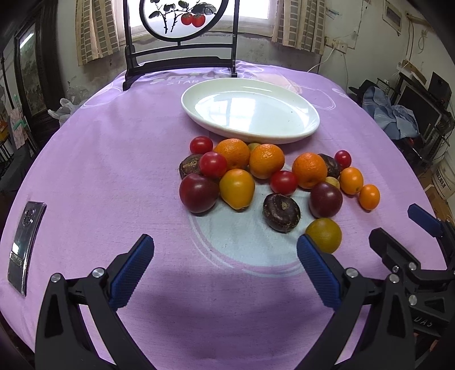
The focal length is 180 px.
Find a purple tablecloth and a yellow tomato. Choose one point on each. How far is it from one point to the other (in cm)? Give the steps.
Purple tablecloth: pixel (114, 159), depth ≈ 22.7 cm
Yellow tomato: pixel (237, 188), depth ≈ 17.2 cm
Offset across the image ≈ 18.7 cm
Depth offset = 22.7 - 17.2 = 5.5 cm
Straight-line distance = √(offset across the image² + depth offset²) = √(18.7² + 5.5²) = 19.5 cm
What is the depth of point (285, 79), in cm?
45.5
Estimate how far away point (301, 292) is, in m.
0.131
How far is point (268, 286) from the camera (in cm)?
13.6
